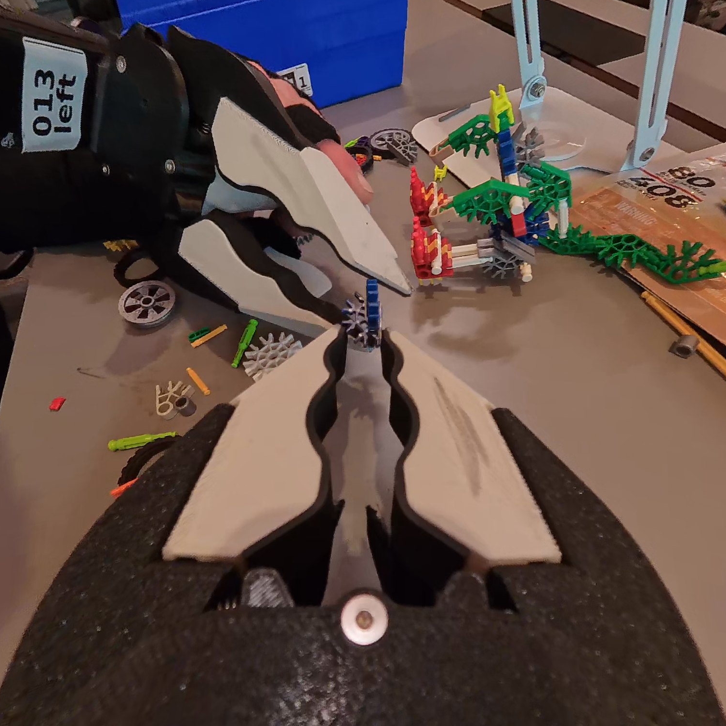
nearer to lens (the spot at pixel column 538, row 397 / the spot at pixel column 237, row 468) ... spot at pixel column 237, row 468
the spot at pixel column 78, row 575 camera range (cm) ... 5.9
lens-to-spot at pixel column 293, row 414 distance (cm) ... 9.2
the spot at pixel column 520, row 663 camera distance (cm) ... 4.6
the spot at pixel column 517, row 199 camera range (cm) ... 19.9
